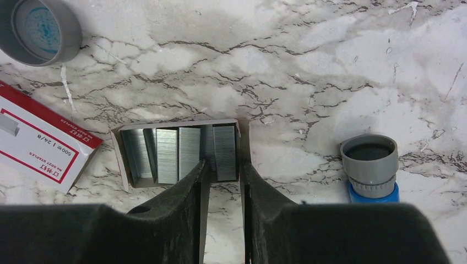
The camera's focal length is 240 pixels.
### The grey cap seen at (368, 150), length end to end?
39 millimeters

